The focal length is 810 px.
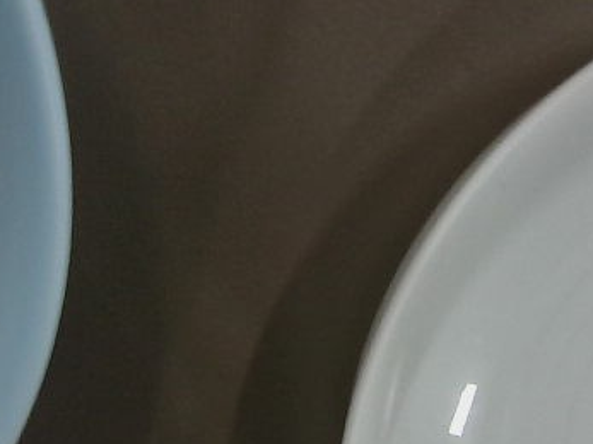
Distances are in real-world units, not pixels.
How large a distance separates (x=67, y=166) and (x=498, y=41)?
78 millimetres

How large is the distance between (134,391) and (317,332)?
34mm

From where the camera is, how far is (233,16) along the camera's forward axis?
13.2 cm

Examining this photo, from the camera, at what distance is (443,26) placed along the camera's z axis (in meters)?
0.142

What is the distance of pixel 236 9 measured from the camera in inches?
5.21

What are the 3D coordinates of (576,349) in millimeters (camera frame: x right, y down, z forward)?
(53, 24, 151)

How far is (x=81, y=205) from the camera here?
132mm

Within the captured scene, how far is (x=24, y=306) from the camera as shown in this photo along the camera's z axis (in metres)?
0.119

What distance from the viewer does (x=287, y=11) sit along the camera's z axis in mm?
134

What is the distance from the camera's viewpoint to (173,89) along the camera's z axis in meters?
0.132

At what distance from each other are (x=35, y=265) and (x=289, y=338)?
0.049 m

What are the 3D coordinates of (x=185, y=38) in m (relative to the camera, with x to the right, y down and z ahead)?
(-0.018, -0.029, 0.131)

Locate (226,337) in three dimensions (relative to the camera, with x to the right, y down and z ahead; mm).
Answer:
(-12, 21, 143)

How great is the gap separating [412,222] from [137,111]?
5.3 cm

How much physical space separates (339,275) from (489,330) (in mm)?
29

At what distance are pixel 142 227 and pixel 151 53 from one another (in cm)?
2.8

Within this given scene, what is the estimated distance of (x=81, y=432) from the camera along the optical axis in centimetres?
13.9

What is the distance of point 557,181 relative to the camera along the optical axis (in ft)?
0.461
